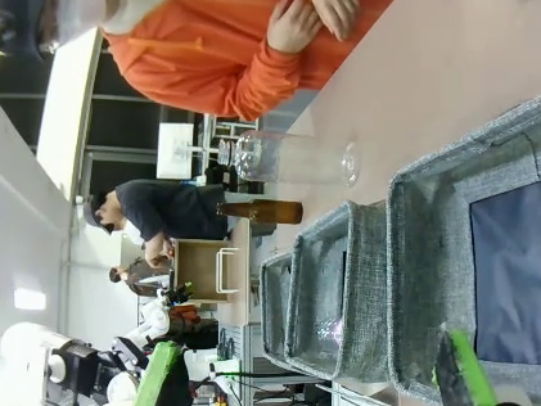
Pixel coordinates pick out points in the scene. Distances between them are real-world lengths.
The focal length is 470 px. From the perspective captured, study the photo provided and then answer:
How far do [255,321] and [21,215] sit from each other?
2852 mm

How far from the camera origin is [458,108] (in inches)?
19.44

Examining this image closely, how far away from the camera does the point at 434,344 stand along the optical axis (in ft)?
1.47

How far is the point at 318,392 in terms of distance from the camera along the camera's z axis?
2.44 meters

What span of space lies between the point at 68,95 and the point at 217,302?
433.3cm

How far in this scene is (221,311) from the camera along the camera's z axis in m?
3.13

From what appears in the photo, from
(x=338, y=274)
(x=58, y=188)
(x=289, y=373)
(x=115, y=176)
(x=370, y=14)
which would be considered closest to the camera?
(x=338, y=274)

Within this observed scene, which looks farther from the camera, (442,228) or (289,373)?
(289,373)

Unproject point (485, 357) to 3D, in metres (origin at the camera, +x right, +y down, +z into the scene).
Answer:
(0.208, 0.150, 0.404)

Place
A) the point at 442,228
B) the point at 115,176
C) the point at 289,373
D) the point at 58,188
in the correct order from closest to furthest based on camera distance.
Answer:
the point at 442,228 < the point at 289,373 < the point at 58,188 < the point at 115,176

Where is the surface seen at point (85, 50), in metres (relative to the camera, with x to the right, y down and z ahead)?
(-2.608, -2.142, 5.975)

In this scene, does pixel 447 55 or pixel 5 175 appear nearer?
pixel 447 55

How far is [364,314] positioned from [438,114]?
254 mm

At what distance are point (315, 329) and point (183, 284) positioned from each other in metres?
2.16

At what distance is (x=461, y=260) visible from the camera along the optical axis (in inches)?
17.81

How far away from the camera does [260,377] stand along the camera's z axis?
2361 millimetres

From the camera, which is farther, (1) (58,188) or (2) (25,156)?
(1) (58,188)

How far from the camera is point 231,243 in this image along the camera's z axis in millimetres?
2821

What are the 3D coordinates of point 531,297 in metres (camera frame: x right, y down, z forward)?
(0.225, 0.080, 0.354)

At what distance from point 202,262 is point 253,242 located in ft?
1.29

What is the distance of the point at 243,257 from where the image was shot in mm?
2645

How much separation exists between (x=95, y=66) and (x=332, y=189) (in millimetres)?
6121

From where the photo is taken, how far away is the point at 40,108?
18.587 ft
